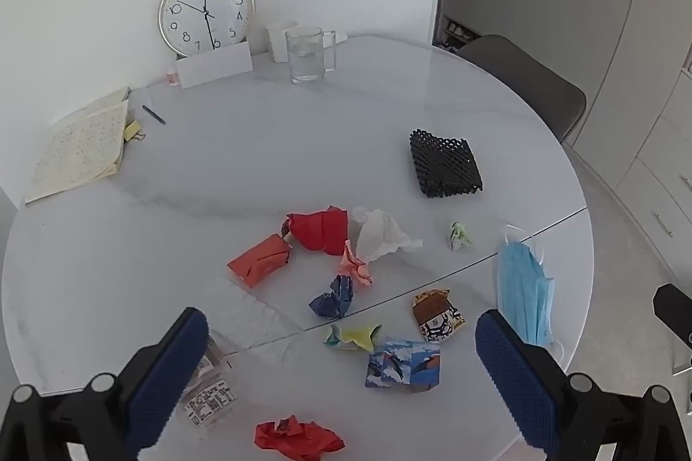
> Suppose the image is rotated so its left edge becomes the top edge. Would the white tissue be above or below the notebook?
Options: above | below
below
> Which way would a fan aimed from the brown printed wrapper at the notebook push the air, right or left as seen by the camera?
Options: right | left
left
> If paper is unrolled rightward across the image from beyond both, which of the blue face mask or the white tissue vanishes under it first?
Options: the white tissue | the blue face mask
the white tissue
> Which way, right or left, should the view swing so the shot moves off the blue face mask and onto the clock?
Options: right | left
left
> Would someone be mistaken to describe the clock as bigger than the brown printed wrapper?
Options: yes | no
no
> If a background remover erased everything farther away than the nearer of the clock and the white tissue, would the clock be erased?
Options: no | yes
yes
